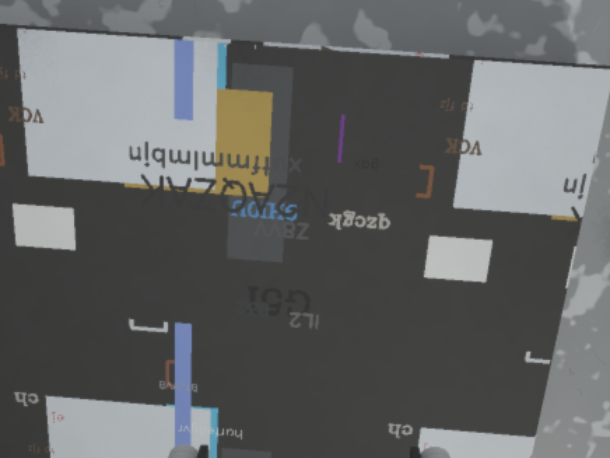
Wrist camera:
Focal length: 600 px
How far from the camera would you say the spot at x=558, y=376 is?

Roughly 18.0 centimetres

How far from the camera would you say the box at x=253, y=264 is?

Roughly 15.3 centimetres

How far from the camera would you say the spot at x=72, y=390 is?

Roughly 16.6 centimetres

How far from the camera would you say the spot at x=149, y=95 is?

Roughly 14.2 centimetres

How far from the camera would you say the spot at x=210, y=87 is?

Roughly 14.1 centimetres

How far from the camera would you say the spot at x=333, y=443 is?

Roughly 16.7 centimetres

